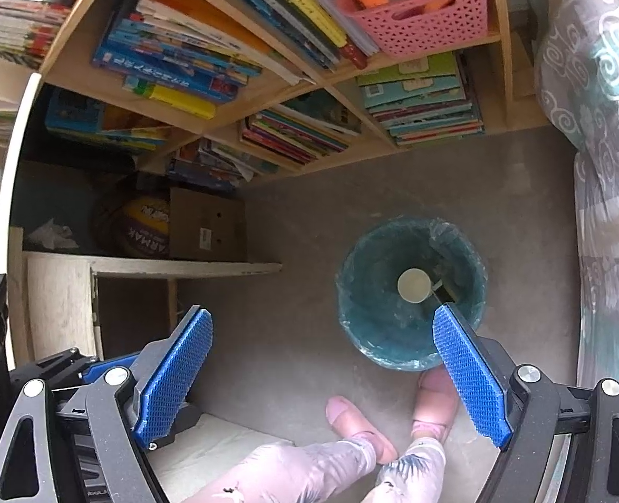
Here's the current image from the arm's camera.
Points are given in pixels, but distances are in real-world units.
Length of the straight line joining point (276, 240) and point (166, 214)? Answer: 32.8 cm
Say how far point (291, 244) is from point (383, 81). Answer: 52.0 cm
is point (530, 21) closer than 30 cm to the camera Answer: no
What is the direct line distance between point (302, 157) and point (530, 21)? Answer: 65.9 cm
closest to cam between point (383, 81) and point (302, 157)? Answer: point (383, 81)
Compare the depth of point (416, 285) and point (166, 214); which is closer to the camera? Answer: point (416, 285)
